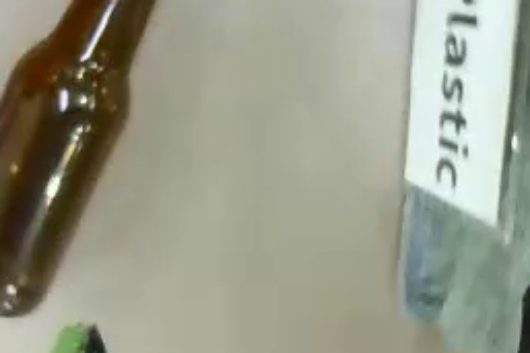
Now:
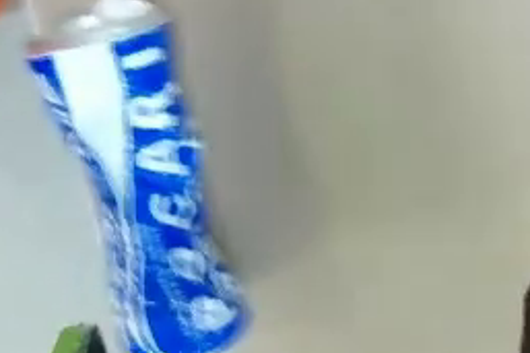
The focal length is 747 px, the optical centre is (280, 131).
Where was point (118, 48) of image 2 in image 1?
out of view
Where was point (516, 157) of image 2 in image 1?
[129, 171]
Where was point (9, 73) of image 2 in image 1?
out of view
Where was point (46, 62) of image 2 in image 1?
out of view
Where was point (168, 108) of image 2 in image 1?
out of view
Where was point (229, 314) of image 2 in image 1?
out of view
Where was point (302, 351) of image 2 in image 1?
out of view
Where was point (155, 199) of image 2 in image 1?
out of view
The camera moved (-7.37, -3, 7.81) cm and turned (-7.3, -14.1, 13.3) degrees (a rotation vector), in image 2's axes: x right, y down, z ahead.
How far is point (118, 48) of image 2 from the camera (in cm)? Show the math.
Same point in image 1: out of view, so can't triangulate
Estimated depth ~ 22.9 cm
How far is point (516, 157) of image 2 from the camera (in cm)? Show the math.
Same point in image 1: (129, 171)
Lens distortion: too large to triangulate
Estimated depth ~ 27.3 cm
